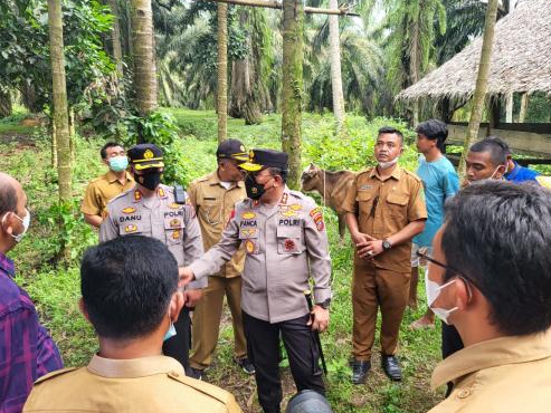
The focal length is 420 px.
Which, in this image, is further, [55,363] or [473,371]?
[55,363]

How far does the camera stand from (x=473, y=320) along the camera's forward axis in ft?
3.53

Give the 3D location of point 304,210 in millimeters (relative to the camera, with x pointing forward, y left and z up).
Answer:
(2683, -184, -23)

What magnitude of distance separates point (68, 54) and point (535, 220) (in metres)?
6.36

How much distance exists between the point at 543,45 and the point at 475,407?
32.9 feet

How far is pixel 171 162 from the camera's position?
560 cm

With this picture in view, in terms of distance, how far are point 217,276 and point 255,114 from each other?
17.2m

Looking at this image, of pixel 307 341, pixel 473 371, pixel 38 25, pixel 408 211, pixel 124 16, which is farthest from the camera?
pixel 124 16

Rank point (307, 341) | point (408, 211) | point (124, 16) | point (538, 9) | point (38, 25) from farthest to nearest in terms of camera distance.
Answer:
point (124, 16)
point (538, 9)
point (38, 25)
point (408, 211)
point (307, 341)

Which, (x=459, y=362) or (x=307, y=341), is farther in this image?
(x=307, y=341)

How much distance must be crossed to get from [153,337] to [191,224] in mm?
1976

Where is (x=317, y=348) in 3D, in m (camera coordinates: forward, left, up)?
(2.71, -0.27, -0.90)

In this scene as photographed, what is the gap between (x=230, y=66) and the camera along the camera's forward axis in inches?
773

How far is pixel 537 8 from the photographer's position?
10508 mm

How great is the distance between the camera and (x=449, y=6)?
22.3 metres

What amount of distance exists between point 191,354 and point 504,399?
315cm

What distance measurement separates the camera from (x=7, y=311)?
1.54 m

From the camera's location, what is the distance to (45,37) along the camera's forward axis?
5940 millimetres

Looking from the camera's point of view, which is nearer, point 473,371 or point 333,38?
point 473,371

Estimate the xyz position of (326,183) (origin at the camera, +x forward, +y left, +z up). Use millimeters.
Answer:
(6509, -794, 357)

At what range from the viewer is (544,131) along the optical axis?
8697mm

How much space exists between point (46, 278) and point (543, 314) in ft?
17.6

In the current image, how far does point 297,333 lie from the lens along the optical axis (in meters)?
2.64
